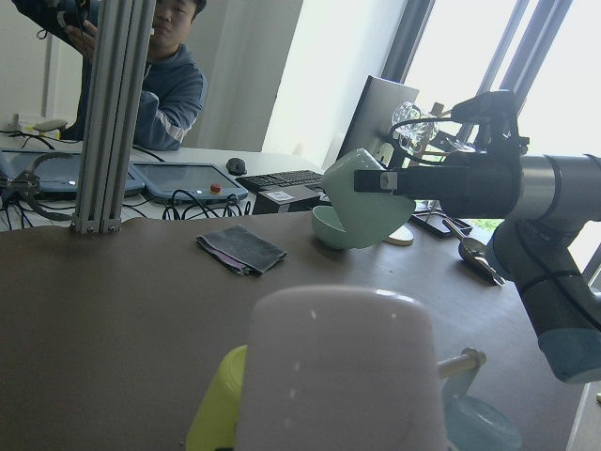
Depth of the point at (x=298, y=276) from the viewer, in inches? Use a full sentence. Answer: The distance between the lens and the point at (x=298, y=276) is 30.6 inches.
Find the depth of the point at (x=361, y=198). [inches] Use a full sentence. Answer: From the viewpoint of this photo, the point at (x=361, y=198) is 17.1 inches away.
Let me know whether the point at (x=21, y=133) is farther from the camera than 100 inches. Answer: No
